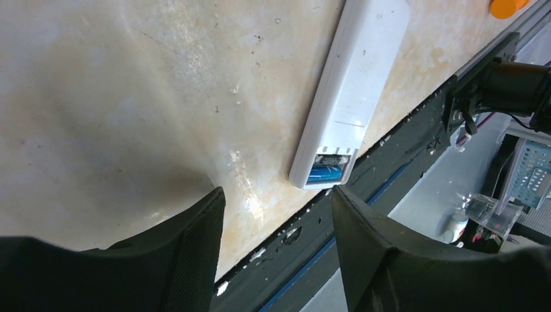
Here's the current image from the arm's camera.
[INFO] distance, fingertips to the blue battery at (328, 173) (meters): 0.056
